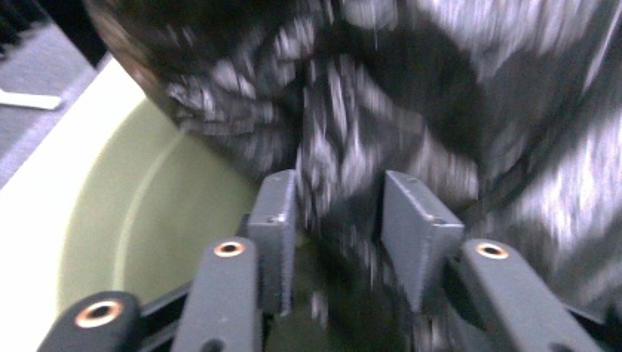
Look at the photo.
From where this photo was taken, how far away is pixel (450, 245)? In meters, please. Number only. 0.071
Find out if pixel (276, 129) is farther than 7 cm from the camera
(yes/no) Yes.
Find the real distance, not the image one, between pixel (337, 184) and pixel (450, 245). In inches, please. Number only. 1.6
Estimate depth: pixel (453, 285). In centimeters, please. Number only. 6.7
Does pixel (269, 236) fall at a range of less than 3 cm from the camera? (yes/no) No.
